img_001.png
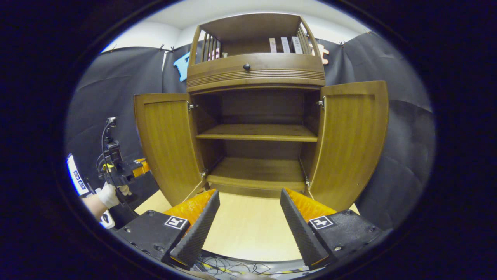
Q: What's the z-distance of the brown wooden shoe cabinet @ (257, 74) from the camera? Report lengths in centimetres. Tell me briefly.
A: The brown wooden shoe cabinet @ (257, 74) appears at a camera distance of 39.2cm.
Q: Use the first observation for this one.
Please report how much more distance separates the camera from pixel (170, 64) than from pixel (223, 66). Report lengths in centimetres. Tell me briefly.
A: The distance from the camera to pixel (170, 64) exceeds that to pixel (223, 66) by 41.0cm.
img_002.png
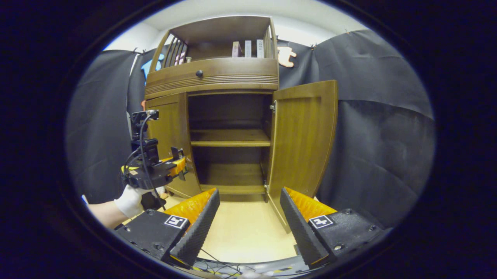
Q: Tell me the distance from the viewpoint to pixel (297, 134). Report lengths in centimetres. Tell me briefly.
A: Pixel (297, 134) appears at a camera distance of 27.9cm.
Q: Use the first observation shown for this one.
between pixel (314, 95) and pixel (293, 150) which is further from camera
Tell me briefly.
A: Depth comparison of pixel (314, 95) and pixel (293, 150): the farther is pixel (293, 150).
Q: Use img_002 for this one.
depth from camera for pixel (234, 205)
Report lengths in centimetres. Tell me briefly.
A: The distance from the camera to pixel (234, 205) is 59.4cm.
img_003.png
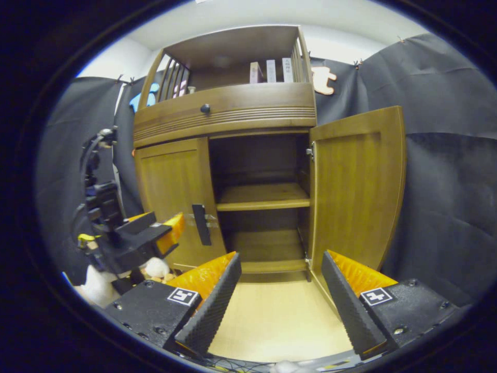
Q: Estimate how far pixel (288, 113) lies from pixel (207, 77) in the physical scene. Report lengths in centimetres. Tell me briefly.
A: A string stretched from pixel (207, 77) to pixel (288, 113) would measure 71.8cm.
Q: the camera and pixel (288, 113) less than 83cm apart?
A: Yep
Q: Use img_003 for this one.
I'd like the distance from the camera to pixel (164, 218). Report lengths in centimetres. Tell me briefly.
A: Pixel (164, 218) is at a depth of 49.2cm.
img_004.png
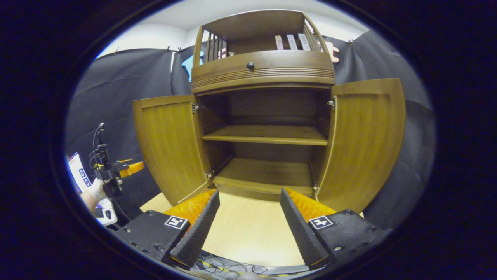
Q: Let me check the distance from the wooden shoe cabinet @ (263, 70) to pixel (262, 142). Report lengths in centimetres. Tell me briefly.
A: distance from the wooden shoe cabinet @ (263, 70) to pixel (262, 142) is roughly 30.2cm
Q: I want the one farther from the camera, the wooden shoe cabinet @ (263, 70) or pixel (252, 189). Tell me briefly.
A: Of the wooden shoe cabinet @ (263, 70) and pixel (252, 189), the camera is farther from pixel (252, 189).
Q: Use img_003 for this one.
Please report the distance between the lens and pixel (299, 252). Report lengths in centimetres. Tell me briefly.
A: The range from the camera to pixel (299, 252) is 61.7cm.
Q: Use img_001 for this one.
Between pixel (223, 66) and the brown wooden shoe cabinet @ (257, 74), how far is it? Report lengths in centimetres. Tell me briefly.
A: The actual distance between the brown wooden shoe cabinet @ (257, 74) and pixel (223, 66) is close to 14.2cm.
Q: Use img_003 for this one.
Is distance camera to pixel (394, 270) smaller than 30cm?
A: Nope
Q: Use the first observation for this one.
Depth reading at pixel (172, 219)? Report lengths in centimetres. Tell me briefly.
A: The distance from the camera to pixel (172, 219) is 6.5cm.
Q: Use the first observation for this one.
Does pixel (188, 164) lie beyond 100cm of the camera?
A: Nope
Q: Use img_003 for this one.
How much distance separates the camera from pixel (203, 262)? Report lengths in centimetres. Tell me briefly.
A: The depth of pixel (203, 262) is 52.6cm.
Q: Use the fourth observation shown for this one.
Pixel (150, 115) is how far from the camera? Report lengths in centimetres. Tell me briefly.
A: The depth of pixel (150, 115) is 31.1cm.
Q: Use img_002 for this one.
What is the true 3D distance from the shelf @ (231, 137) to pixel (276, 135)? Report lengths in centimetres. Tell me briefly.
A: Measured in 3D, the distance from the shelf @ (231, 137) to pixel (276, 135) is 22.9cm.
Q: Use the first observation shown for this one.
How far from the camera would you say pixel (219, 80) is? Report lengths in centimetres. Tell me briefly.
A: The distance between the lens and pixel (219, 80) is 42.3cm.
